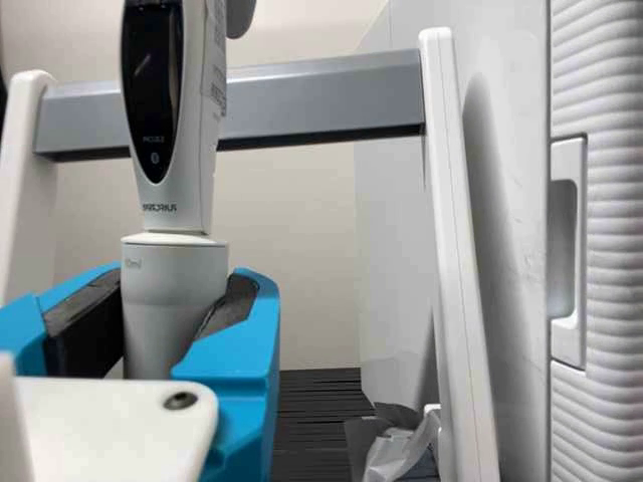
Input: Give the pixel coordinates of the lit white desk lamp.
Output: Not in frame
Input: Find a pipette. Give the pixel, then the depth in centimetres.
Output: [172, 132], 11.2 cm
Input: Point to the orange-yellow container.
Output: Not in frame
